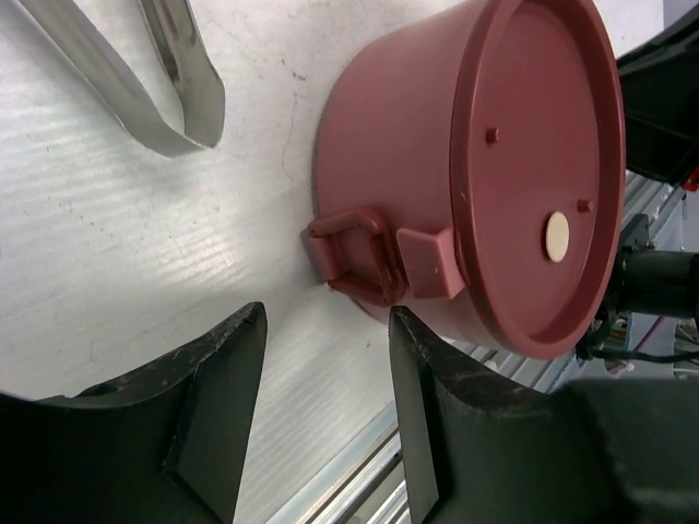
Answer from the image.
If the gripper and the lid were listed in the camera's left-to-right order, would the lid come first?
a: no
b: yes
a
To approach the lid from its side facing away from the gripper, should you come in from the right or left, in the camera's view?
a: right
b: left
a
